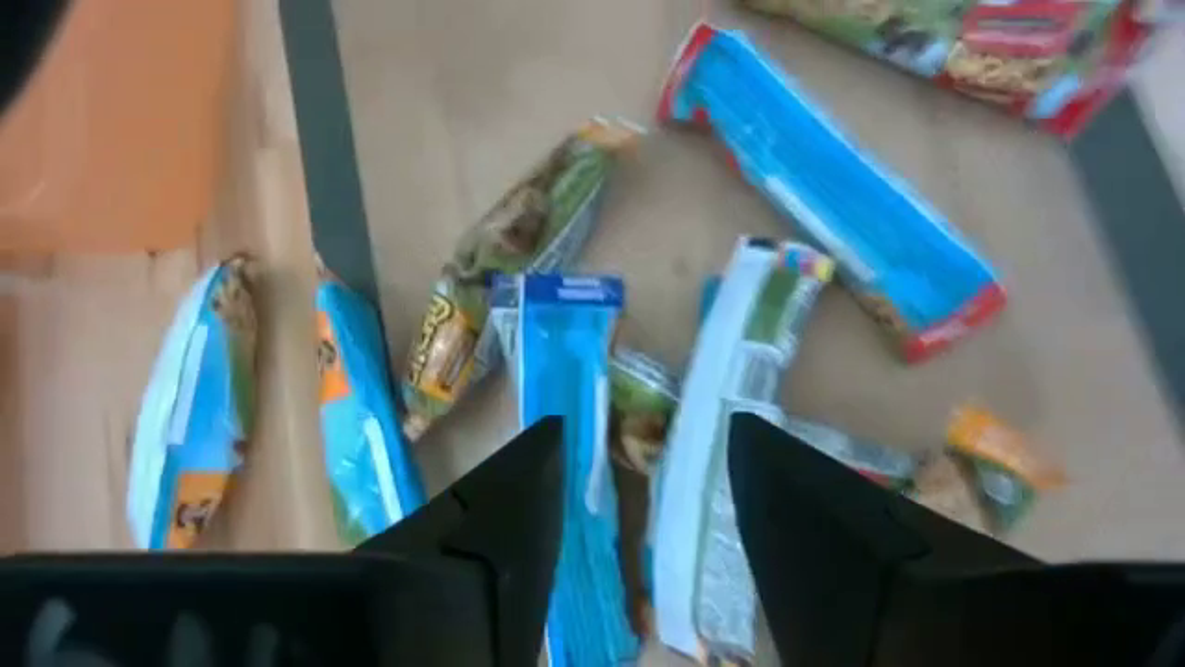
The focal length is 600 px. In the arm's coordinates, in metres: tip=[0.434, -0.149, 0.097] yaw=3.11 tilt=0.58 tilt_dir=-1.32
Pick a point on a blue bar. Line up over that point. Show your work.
Blue bar: pixel (563, 401)
Where the gripper would land: (676, 451)
Error right in the image ≈ -0.032 m
Error up in the image ≈ 0.015 m
Image right, in the arm's axes = (cos(yaw), sin(yaw)) = (cos(3.11), sin(3.11)) = (-1.000, 0.032)
Image up, in the arm's axes = (-sin(yaw), cos(yaw)) = (-0.032, -1.000)
Move = error right × image right + error up × image up = -0.032 × (-1.000, 0.032) + 0.015 × (-0.032, -1.000) = (0.032, -0.016) m
Target = tip + move = (0.434, -0.149) + (0.032, -0.016) = (0.466, -0.165) m
Length of the move = √(0.032² + (-0.016)²) = 0.036 m
Lined up before moving (within 0.02 m)? 0.036 ≥ 0.02, so no
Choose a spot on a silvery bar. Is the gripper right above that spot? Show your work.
Silvery bar: pixel (711, 445)
Where the gripper would land: (676, 451)
Error right in the image ≈ 0.011 m
Error up in the image ≈ 0.001 m
Image right, in the arm's axes = (cos(yaw), sin(yaw)) = (cos(3.11), sin(3.11)) = (-1.000, 0.032)
Image up, in the arm's axes = (-sin(yaw), cos(yaw)) = (-0.032, -1.000)
Move = error right × image right + error up × image up = 0.011 × (-1.000, 0.032) + 0.001 × (-0.032, -1.000) = (-0.011, -0.001) m
Target = tip + move = (0.434, -0.149) + (-0.011, -0.001) = (0.423, -0.150) m
Length of the move = √((-0.011)² + (-0.001)²) = 0.011 m
Lined up (within 0.02 m)? 0.011 < 0.02, so yes
